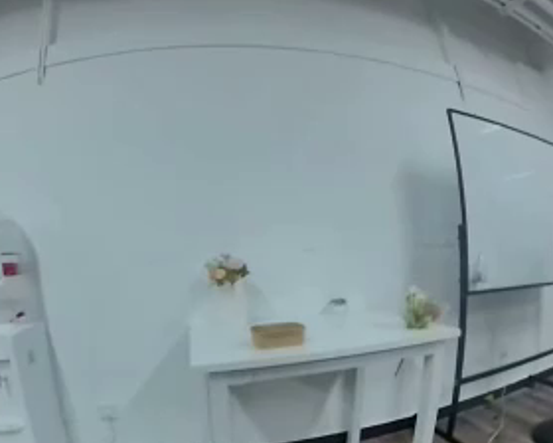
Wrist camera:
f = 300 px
How far back from the lens is point <245, 127>? (in feet) Digits only.

4.8

Depth check: is point <176, 127> in front of point <405, 267> from the camera's point of view?

yes

Measure point <176, 127> to point <239, 95>, straight line. (in feet) Digits only.

1.2

Let me know the depth of point <239, 95>. (in feet) Digits only.

4.9

Estimate how far point <405, 267> lies from point <245, 127> in the physical scene. (in feet) Digits only.

3.6

Does the gap between the lens and point <135, 123> exceed 2.3 ft?

yes

